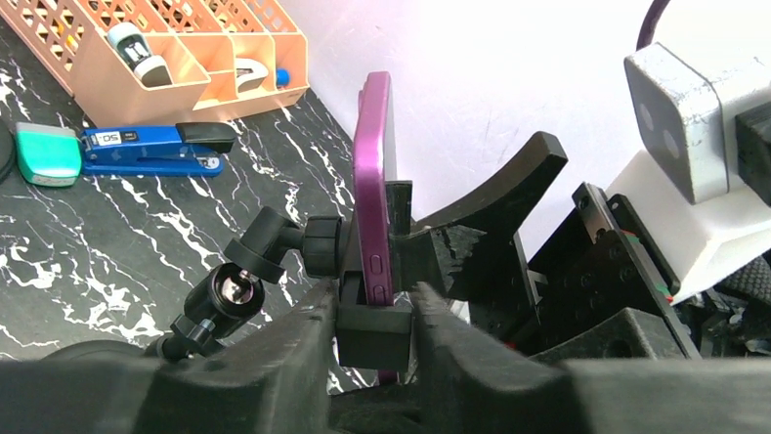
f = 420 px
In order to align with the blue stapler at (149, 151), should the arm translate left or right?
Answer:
Left
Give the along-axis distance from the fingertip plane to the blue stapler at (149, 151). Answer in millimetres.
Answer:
252 millimetres
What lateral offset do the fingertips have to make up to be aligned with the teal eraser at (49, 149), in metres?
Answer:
0.282 metres to the left
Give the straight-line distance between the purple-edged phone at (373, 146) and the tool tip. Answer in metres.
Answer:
0.056 metres
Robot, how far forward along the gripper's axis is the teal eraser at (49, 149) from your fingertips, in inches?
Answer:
8.2 inches
